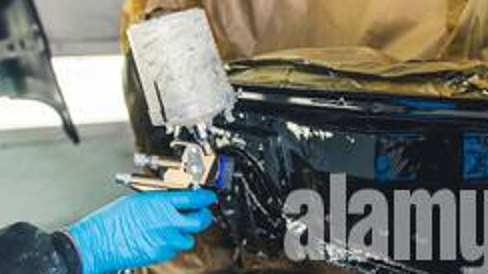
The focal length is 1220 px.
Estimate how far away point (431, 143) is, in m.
1.010
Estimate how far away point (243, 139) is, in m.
1.124
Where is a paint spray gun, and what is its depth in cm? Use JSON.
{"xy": [179, 111], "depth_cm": 101.9}
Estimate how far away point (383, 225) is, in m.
1.064
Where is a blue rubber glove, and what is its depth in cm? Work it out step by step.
Location: (141, 231)
Edge pixels: (81, 253), (217, 199)
Apparent size = √((217 - 81)² + (253 - 199)²) = 146 px
Real size ≈ 13.1 cm
Distance from the camera = focal length × real size / apparent size = 1220 × 13.1 / 146 = 109.5 cm
